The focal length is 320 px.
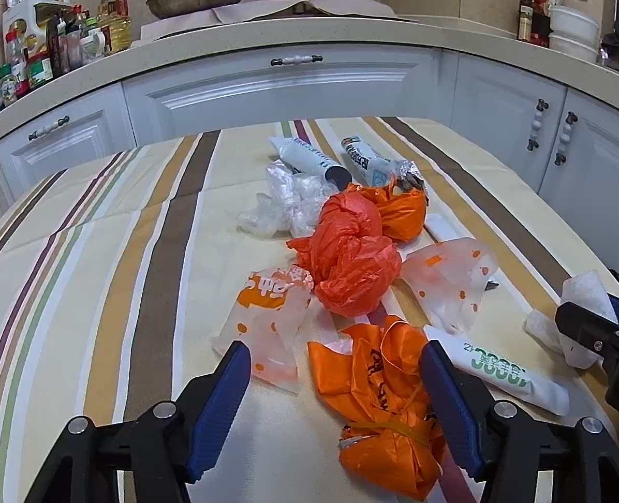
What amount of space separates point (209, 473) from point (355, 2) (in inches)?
40.13

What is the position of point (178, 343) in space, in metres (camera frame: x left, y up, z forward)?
(0.077, -0.053, 0.170)

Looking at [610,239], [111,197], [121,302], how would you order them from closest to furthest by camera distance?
[121,302] → [111,197] → [610,239]

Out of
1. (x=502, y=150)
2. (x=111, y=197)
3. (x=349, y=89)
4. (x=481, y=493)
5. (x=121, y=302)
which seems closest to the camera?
(x=481, y=493)

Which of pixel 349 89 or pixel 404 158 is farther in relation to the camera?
pixel 349 89

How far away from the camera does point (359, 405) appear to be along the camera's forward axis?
0.370 feet

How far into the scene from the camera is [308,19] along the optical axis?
1.844ft

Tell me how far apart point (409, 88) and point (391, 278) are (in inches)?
30.86

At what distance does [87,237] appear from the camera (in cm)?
26.5

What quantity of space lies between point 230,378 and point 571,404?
172mm

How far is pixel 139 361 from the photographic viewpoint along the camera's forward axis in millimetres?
160

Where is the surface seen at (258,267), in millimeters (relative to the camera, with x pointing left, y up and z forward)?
(35, -11, 217)

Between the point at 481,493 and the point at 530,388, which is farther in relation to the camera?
the point at 530,388

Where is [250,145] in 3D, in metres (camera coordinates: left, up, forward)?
(0.078, 0.138, 0.398)

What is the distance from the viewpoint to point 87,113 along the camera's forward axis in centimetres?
52.8

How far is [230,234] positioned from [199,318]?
0.08 meters

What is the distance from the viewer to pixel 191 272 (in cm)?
21.7

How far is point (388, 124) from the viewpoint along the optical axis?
450 millimetres

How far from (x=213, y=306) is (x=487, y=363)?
0.525 ft

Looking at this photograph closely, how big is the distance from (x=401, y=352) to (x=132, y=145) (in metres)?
0.73

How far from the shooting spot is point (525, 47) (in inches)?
17.10

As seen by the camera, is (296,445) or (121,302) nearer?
(296,445)

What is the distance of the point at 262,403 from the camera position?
141 millimetres
